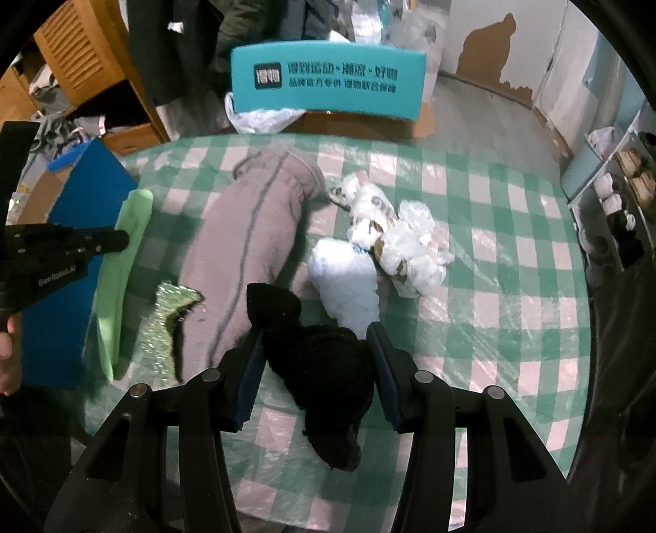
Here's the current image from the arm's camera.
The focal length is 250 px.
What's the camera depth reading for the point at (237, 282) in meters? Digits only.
0.165

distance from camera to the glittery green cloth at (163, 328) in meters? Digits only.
0.142

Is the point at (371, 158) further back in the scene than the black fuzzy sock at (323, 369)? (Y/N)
Y

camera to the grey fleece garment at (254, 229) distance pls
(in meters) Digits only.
0.179

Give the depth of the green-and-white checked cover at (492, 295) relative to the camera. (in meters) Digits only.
0.208

